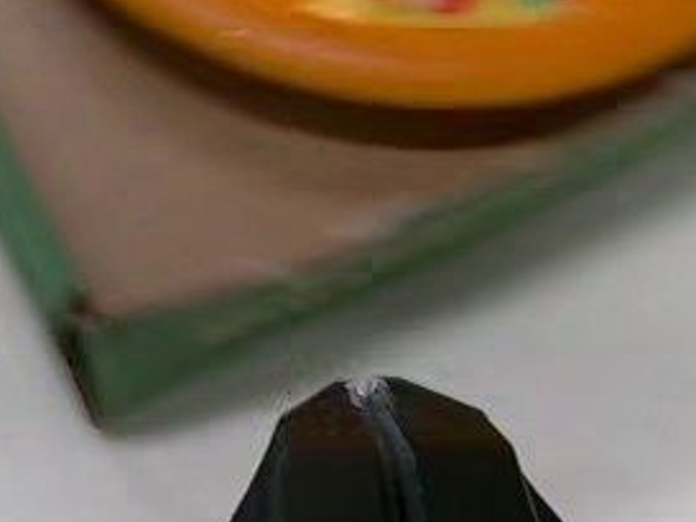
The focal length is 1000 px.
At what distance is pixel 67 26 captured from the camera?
0.184 meters

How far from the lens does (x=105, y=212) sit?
167 millimetres

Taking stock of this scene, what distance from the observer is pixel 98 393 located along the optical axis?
147mm

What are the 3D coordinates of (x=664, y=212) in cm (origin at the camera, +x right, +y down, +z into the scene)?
(5.8, -0.9, 18.7)

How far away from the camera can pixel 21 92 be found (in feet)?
0.577

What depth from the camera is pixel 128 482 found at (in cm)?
14.7

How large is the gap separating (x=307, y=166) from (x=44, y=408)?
2.37 inches

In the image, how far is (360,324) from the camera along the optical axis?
0.169m

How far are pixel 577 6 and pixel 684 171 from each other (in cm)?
4.1

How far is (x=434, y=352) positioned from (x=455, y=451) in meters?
0.091

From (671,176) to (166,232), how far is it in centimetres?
9.5

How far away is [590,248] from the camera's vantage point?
182mm

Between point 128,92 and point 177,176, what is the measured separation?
0.064ft

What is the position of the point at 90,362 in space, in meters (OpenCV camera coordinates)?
(-0.038, 0.015, 0.143)

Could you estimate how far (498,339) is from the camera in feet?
0.558

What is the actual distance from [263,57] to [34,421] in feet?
0.224

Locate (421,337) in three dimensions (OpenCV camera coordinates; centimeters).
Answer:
(1.2, 1.3, 16.9)

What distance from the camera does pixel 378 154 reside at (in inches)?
6.94
